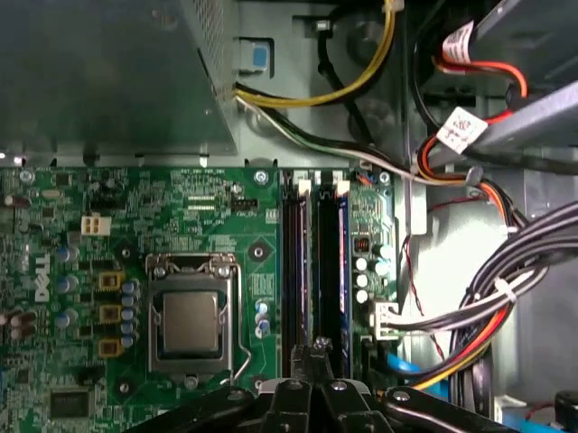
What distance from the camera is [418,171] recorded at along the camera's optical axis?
0.199 m

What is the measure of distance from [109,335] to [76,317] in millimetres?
21

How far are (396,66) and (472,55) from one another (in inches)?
2.58

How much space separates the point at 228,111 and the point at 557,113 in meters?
0.122

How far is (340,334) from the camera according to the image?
0.198 metres

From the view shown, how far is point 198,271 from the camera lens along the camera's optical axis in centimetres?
20.1

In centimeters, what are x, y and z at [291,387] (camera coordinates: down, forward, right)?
(5.0, 10.7, 0.1)

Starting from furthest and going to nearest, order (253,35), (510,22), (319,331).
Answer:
(253,35)
(319,331)
(510,22)

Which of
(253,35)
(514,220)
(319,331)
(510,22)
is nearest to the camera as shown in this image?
(510,22)

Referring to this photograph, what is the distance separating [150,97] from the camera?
0.128m

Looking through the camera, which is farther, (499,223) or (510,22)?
(499,223)

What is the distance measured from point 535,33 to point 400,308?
6.11 inches

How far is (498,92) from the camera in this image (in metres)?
0.217

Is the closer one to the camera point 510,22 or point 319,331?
point 510,22

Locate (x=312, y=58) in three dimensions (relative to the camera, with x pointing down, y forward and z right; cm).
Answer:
(-10.3, 22.5, 1.6)

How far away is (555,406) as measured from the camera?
0.672 feet

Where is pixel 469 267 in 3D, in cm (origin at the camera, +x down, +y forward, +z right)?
(3.0, 22.9, 11.7)

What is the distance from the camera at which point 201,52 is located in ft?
0.323

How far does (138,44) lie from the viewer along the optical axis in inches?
3.60

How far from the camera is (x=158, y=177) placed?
0.677 feet

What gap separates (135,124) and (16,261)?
11.5 cm

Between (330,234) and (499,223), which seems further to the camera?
(499,223)

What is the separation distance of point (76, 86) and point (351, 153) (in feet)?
0.458
